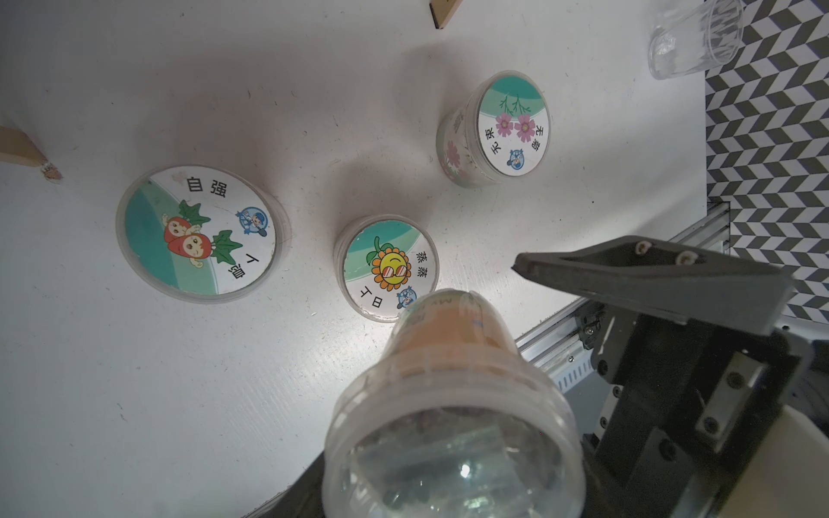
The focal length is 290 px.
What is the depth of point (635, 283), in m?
0.10
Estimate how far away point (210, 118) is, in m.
0.24
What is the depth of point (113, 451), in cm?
25.4
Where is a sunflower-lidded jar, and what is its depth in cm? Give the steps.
Position in the image: (387, 266)
Edges: (344, 295), (424, 230)
Span in the image = √((424 - 344)² + (295 - 230)²) = 103 px
Actual span ≈ 8.2 cm
Depth = focal length · actual span / span in the image = 290 · 8.2 / 103 = 23.1 cm
